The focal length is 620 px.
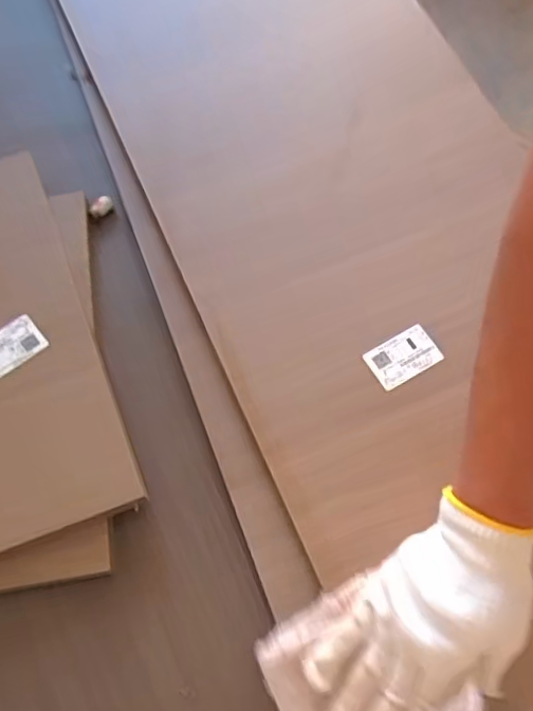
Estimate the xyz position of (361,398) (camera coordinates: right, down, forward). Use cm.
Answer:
(8.2, 4.0, 52.0)

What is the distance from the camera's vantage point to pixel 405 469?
48.7 cm

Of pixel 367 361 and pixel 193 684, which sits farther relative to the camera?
pixel 367 361

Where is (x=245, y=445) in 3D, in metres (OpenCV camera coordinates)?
(-0.016, 0.081, 0.525)

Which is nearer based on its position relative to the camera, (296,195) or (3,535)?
(3,535)

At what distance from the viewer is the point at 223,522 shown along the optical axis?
0.510m

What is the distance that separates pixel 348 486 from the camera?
486 millimetres

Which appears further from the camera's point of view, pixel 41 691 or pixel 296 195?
pixel 296 195

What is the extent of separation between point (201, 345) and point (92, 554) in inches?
7.85

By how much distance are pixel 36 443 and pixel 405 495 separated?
0.302 meters

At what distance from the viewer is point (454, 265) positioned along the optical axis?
0.560m

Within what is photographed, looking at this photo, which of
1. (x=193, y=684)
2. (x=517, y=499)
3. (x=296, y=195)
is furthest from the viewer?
(x=296, y=195)

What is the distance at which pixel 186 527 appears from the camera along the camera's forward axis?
50.8 centimetres

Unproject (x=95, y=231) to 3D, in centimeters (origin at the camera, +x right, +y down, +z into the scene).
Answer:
(-16.3, -11.3, 65.0)

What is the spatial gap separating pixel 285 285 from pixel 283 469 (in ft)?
0.570

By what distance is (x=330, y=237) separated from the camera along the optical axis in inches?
23.20

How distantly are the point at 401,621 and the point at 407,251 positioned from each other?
0.330 meters

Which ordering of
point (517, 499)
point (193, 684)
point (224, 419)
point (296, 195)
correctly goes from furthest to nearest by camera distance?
point (296, 195)
point (224, 419)
point (193, 684)
point (517, 499)

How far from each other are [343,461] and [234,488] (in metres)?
0.095

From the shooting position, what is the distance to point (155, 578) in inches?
19.57

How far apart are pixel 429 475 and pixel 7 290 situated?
1.317 feet

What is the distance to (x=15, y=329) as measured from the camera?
1.873 feet

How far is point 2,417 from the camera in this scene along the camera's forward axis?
1.731 feet
